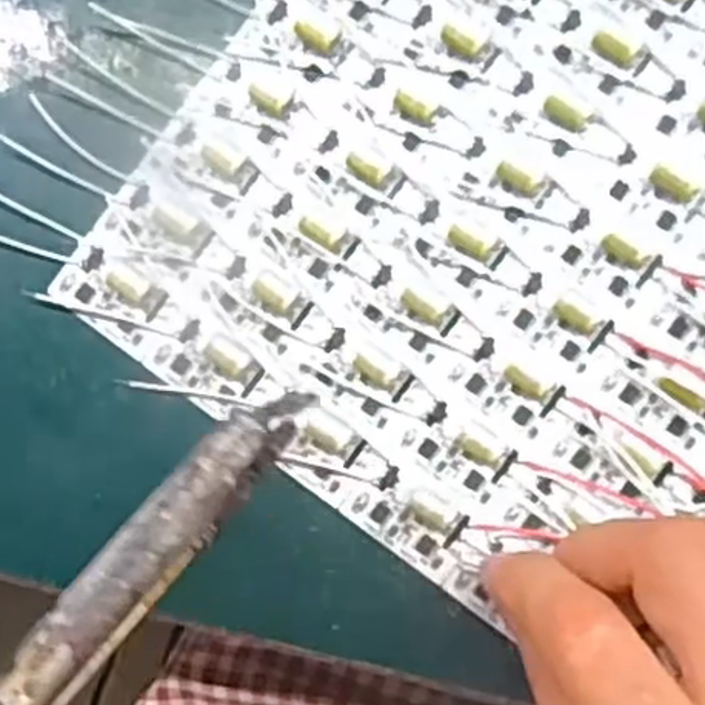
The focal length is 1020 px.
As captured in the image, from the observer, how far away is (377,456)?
11.53 inches

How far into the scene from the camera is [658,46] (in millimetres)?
301

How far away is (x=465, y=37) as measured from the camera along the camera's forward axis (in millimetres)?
292

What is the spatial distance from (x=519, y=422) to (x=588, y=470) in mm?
23

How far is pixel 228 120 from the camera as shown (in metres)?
0.293

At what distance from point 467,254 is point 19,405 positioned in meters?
0.136

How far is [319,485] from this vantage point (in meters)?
0.291

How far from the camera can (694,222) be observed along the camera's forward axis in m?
0.300

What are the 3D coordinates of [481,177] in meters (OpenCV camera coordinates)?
(0.035, -0.050, 0.297)

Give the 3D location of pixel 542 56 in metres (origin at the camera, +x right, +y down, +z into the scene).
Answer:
(0.053, -0.084, 0.299)

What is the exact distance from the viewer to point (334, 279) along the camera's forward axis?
0.293 metres

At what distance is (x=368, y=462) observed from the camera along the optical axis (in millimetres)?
293

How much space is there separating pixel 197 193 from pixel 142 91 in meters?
0.034

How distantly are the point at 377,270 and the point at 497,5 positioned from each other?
0.083 meters

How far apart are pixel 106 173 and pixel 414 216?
0.294 feet

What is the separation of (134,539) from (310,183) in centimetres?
12.8

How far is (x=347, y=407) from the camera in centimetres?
29.2

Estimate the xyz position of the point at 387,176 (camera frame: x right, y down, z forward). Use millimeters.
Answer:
(9, -50, 292)
